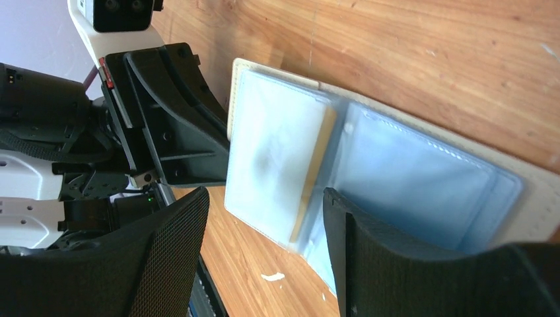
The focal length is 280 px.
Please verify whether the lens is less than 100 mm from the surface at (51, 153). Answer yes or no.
no
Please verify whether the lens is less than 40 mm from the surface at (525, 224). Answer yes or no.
no
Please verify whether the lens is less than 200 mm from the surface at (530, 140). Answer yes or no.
yes
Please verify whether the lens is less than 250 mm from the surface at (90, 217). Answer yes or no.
no
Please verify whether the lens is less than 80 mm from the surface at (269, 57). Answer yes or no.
no
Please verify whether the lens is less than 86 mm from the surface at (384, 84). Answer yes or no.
no
